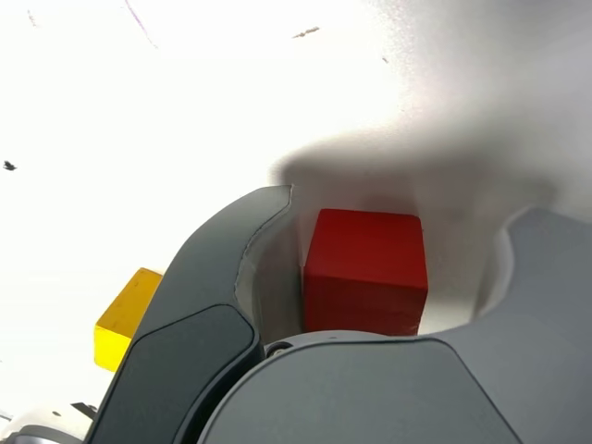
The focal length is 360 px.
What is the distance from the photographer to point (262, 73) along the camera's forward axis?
0.407 feet

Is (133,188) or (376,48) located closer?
(376,48)

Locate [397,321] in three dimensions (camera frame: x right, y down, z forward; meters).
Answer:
(0.035, 0.033, 0.120)

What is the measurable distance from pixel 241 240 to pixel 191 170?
74mm

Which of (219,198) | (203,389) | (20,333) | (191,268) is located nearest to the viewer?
(203,389)

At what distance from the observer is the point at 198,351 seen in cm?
6.6

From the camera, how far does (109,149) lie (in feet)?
0.512

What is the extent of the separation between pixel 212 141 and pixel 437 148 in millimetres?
85

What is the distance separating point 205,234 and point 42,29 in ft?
0.351

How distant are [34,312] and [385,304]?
9.99 inches

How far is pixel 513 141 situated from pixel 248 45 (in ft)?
0.309

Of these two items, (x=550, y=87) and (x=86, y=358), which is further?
(x=86, y=358)

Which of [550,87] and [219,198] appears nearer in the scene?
[550,87]

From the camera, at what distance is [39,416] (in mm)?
377

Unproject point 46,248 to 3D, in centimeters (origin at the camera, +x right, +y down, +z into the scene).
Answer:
(-14.2, 1.5, 20.6)

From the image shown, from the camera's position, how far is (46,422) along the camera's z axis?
383 millimetres

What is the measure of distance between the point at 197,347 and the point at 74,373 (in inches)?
11.82

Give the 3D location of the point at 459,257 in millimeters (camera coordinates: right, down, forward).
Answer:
(70, 15, 151)

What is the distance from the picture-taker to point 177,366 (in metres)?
0.064

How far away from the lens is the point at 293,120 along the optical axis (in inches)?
5.18

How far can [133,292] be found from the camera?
186 mm

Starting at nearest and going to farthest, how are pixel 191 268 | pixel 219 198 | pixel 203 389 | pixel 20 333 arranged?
pixel 203 389 < pixel 191 268 < pixel 219 198 < pixel 20 333

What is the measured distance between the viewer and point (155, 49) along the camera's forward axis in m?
0.127
